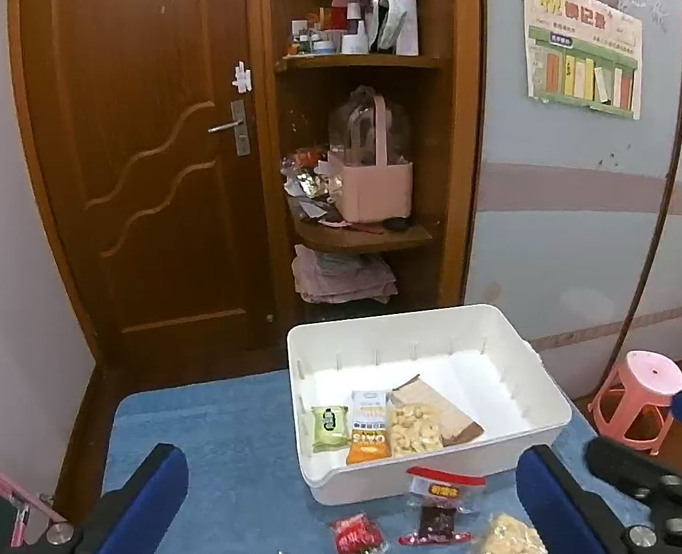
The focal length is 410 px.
depth reading for the spot at pixel (393, 160) (centimetres) = 95
the spot at pixel (71, 392) distance from the spot at pixel (404, 438) (centimetres) = 138
measured distance the spot at pixel (162, 312) to the spot at pixel (162, 186) (centimetres) = 52
depth at the spot at pixel (162, 312) (centimetres) = 152
the spot at pixel (394, 310) depth from viewpoint (centimetres) = 124
the spot at pixel (146, 448) z-depth (centimetres) = 47
the spot at pixel (71, 392) depth (centimetres) = 125
nearest to cam (the spot at pixel (162, 186)|the spot at pixel (404, 438)) = spot at pixel (404, 438)
